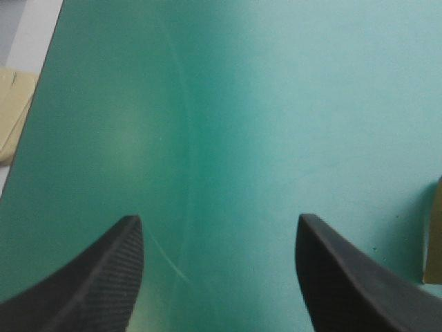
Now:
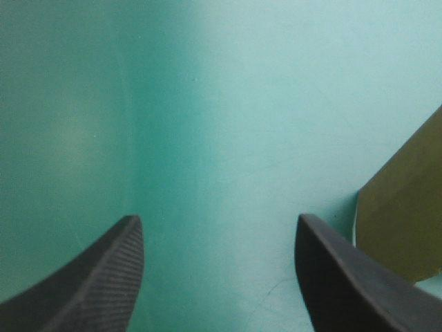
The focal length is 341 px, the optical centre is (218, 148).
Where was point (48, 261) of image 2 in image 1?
hidden
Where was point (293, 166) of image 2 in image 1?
[352, 166]
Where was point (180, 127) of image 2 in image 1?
[237, 128]
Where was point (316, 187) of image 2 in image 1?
[377, 187]
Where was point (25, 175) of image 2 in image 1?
[100, 174]
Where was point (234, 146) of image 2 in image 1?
[291, 146]
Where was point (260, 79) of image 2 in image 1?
[315, 78]
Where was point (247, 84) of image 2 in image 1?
[303, 83]
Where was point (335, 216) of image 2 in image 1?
[397, 217]
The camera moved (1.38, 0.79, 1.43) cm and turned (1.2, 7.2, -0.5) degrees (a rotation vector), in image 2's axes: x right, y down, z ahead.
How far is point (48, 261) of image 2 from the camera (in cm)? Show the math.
Same point in image 1: hidden, so can't triangulate
Estimated depth ≈ 29.0 cm
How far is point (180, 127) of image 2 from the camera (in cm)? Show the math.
Same point in image 1: (237, 128)
Lens distortion: small
With the camera's turn undone = (237, 128) rotated by (-1.2, -7.2, 0.5) degrees = (194, 135)
Disparity in x = 194 − 180 = 14 px
Pixels from centre = 194 − 218 = -24 px
Depth = (focal length × move right − pixels from centre × move ahead) / disparity = (341 × 1.38 − (-24) × 1.43) / 14 = (470.58 − (-34.32)) / 14 = 504.9 / 14 = 36.1 cm
